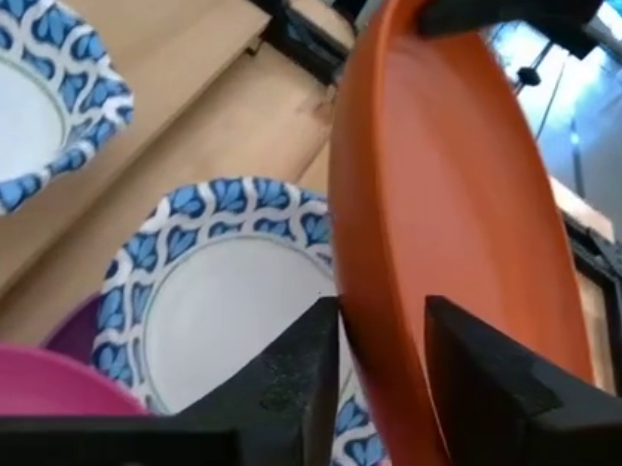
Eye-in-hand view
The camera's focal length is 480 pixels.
Please estimate how far the spot at pixel x=264, y=297 lies from the purple plate @ x=77, y=331.
Answer: about 4.3 inches
What's the distance to the purple plate @ x=77, y=331 from the camera position?
Answer: about 9.9 inches
Which is farther out, the spot at pixel x=11, y=331 or the spot at pixel x=576, y=106?
Answer: the spot at pixel x=576, y=106
What's the distance to the spot at pixel x=423, y=239 from the camera position?
Answer: about 6.3 inches
